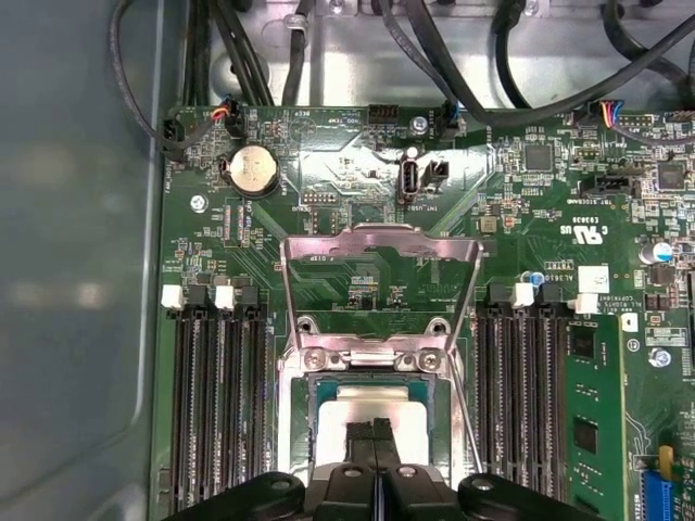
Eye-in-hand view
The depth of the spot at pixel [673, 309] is 18.0 centimetres.
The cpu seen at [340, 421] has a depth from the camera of 16.8 centimetres.
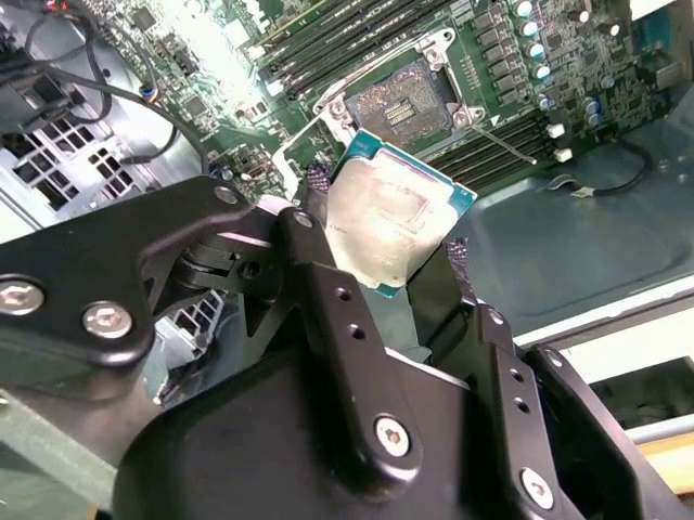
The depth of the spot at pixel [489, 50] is 26.7 centimetres.
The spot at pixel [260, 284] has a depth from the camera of 10.7 centimetres.
